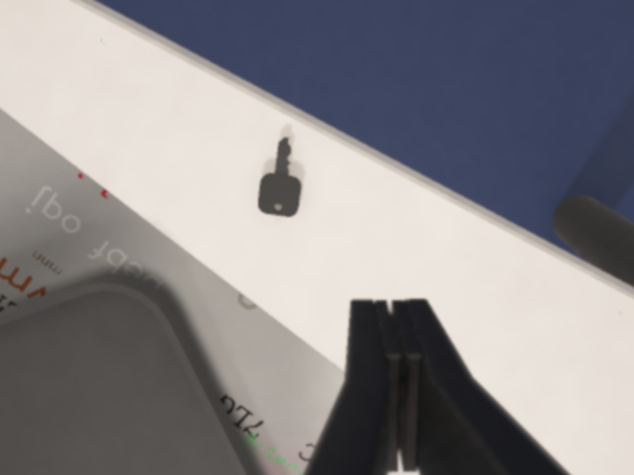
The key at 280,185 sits 295 millimeters from the camera.
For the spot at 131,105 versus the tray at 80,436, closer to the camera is the spot at 131,105.
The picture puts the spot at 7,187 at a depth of 305 millimeters.
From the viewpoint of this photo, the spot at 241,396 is 335 millimeters away.
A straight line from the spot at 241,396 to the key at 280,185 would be 124 millimeters long.
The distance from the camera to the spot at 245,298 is 317 millimeters.
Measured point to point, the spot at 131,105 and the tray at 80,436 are 193 millimeters apart.
